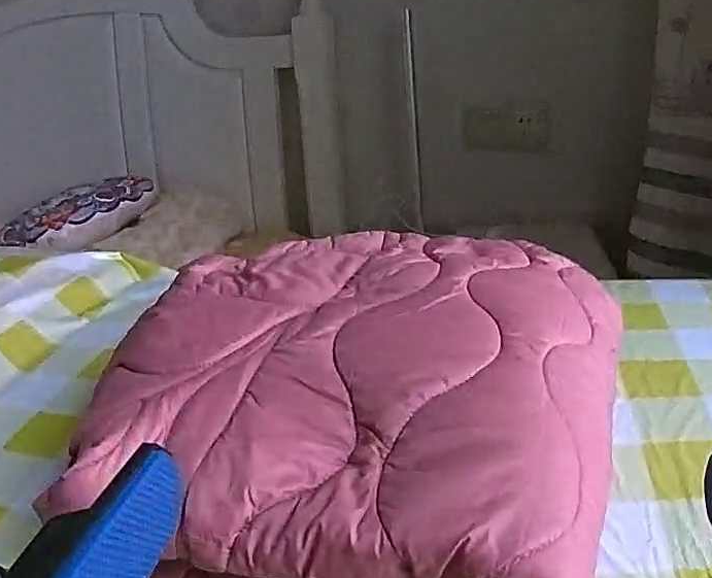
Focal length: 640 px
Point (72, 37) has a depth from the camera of 1427 millimeters.
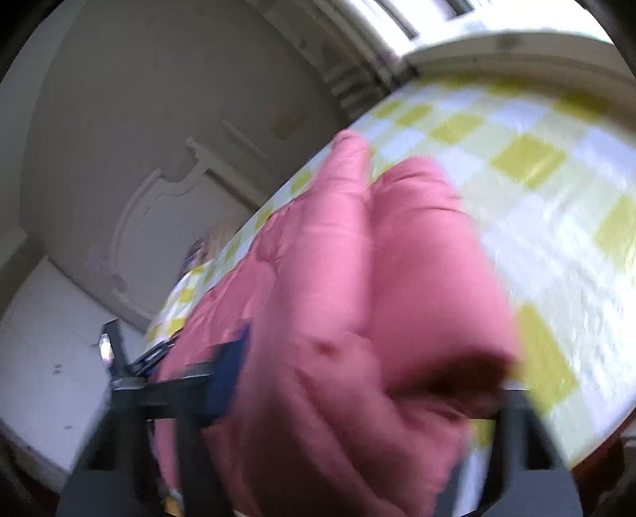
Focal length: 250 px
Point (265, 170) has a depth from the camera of 1247 millimeters.
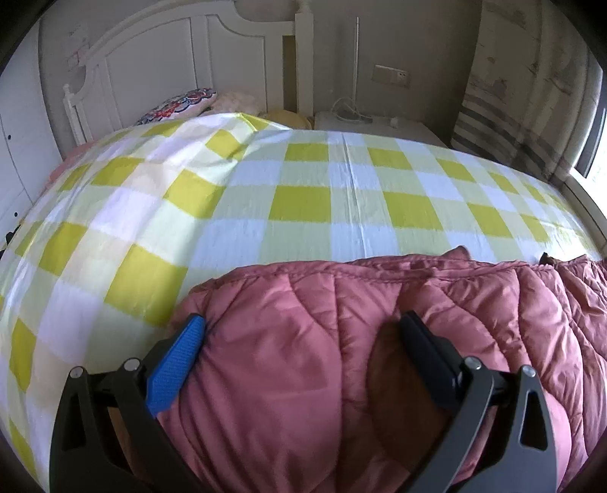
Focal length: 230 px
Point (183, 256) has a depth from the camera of 189 millimeters.
